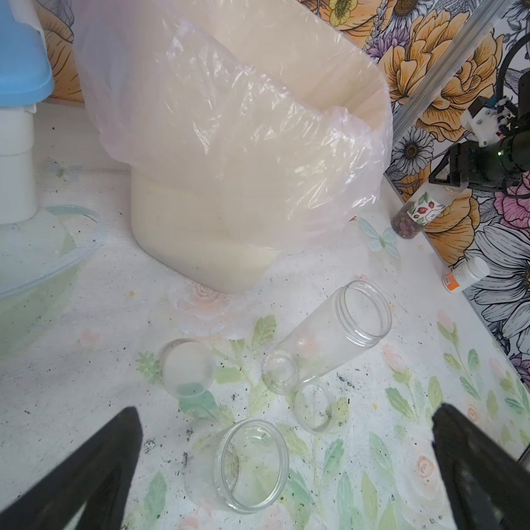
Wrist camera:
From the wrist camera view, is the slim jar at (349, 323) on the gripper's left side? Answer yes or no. no
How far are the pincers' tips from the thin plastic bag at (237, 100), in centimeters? 17.4 centimeters
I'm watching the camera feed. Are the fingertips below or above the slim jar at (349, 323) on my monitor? below
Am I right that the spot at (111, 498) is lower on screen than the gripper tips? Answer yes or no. yes
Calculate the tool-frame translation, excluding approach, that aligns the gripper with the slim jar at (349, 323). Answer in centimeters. 4.7 centimeters to the right / 6.6 centimeters down
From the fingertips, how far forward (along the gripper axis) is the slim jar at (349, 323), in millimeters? 130 millimeters
